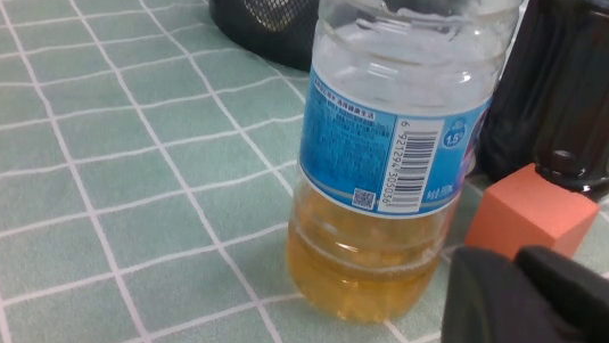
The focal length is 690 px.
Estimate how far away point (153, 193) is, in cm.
33.3
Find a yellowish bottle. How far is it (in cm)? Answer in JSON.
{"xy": [394, 98], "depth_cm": 21.5}
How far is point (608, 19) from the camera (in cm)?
29.0
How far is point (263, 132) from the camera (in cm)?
38.0
